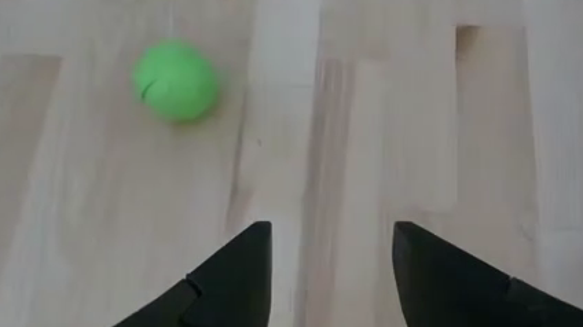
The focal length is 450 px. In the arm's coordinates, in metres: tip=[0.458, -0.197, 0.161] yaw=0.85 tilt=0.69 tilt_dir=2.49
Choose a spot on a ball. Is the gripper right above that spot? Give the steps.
Ball: at (173, 73)
Going straight down, the gripper lands at: (329, 291)
Error right in the image ≈ -0.090 m
Error up in the image ≈ 0.125 m
Image right, in the arm's axes = (cos(yaw), sin(yaw)) = (cos(0.85), sin(0.85)) = (0.660, 0.751)
Image up, in the arm's axes = (-sin(yaw), cos(yaw)) = (-0.751, 0.660)
Move = error right × image right + error up × image up = -0.090 × (0.660, 0.751) + 0.125 × (-0.751, 0.660) = (-0.153, 0.015) m
Target = tip + move = (0.458, -0.197) + (-0.153, 0.015) = (0.305, -0.182) m
Distance to move = √((-0.153)² + 0.015²) = 0.154 m
Lined up (within 0.02 m)? 0.154 ≥ 0.02, so no
